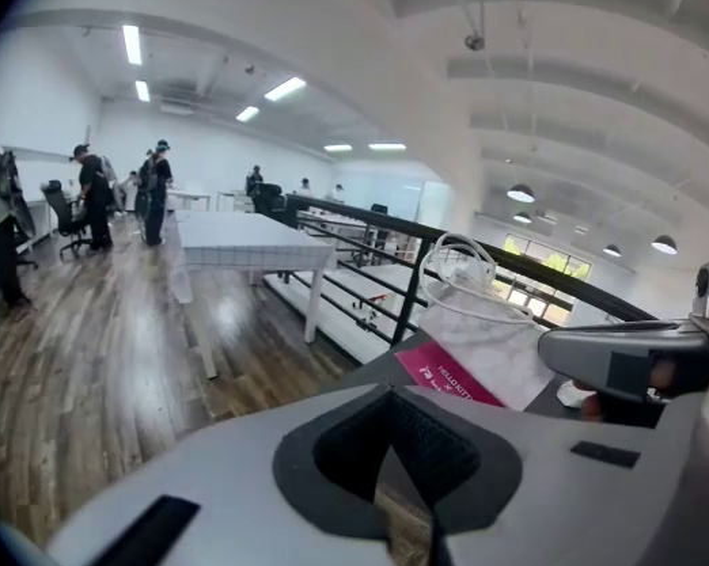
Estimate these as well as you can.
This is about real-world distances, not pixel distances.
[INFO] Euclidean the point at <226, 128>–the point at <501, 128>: 7.1 metres.
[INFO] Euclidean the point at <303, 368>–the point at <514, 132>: 5.7 metres.
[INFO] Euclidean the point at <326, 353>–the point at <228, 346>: 0.7 metres.
